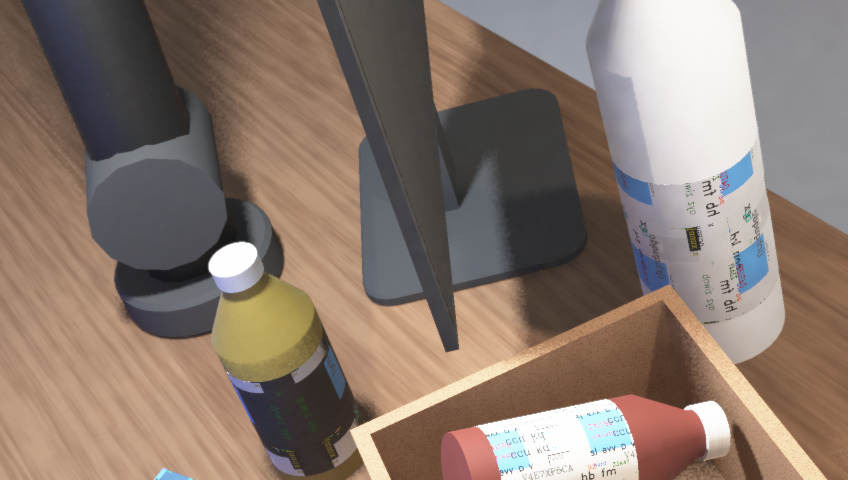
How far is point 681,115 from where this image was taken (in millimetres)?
808

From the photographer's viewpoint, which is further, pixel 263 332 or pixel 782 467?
pixel 263 332

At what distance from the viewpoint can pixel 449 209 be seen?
1113mm

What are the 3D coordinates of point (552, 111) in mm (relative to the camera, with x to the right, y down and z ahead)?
(104, -104, 1176)

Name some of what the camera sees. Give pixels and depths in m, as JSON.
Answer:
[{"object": "monitor", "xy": [481, 163], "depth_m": 1.149}]

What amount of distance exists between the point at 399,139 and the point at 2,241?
60.1cm

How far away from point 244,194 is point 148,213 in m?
0.20

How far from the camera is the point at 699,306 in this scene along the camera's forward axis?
90.3 cm

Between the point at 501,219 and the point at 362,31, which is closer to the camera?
the point at 362,31

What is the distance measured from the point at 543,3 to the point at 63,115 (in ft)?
5.96

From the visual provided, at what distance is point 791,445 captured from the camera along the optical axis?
0.72 metres

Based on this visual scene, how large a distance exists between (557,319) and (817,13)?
1956 millimetres

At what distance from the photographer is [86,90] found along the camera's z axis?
0.99 metres

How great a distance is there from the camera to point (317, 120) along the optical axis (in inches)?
50.22

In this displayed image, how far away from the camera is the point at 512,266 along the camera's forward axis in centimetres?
104.7

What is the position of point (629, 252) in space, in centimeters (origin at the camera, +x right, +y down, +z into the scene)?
(14.7, 0.9, 104.0)

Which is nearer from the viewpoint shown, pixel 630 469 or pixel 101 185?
pixel 630 469

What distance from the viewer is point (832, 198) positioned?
2.39 meters
